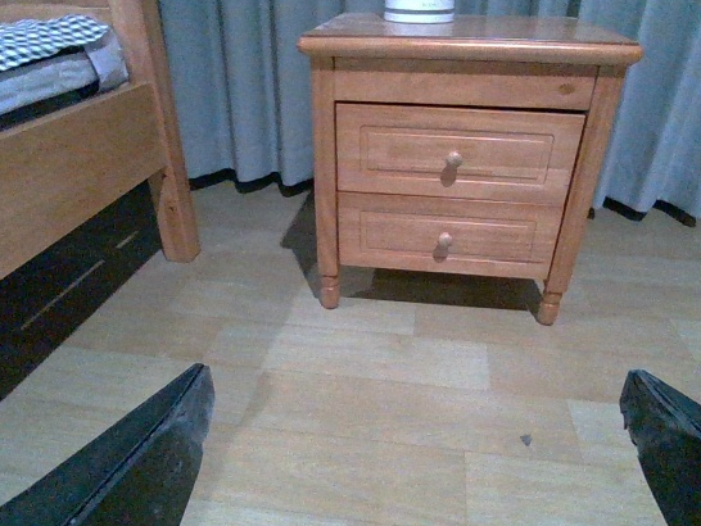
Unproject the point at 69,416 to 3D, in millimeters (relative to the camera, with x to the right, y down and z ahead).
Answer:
(-423, 232, 777)

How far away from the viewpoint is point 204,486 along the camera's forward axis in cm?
66.5

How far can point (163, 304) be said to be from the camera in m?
1.040

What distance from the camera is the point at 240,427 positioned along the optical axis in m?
0.751

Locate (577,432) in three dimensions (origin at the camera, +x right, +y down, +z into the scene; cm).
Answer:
(32.9, 24.7, 72.1)

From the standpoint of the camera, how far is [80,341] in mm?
941

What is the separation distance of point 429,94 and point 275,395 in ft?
1.677

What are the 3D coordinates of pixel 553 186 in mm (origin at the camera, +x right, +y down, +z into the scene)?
(309, -116, 769)

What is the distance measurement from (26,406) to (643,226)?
1.386 meters

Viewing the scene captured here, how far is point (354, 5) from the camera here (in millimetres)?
1028

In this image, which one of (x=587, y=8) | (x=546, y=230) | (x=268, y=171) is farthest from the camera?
(x=268, y=171)

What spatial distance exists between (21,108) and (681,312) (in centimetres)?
115.5

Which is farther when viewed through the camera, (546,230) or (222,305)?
(222,305)

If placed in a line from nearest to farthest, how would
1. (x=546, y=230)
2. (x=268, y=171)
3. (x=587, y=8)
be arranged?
(x=546, y=230)
(x=587, y=8)
(x=268, y=171)

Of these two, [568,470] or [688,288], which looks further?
[688,288]

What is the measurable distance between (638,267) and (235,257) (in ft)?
3.004

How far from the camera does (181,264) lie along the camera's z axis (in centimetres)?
117.9

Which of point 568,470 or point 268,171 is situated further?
point 268,171

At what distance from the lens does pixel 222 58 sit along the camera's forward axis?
118.6 cm

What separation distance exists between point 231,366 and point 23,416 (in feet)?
1.025

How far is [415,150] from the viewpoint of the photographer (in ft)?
2.566

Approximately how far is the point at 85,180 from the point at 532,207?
668 millimetres

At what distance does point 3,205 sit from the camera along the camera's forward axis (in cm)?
62.6
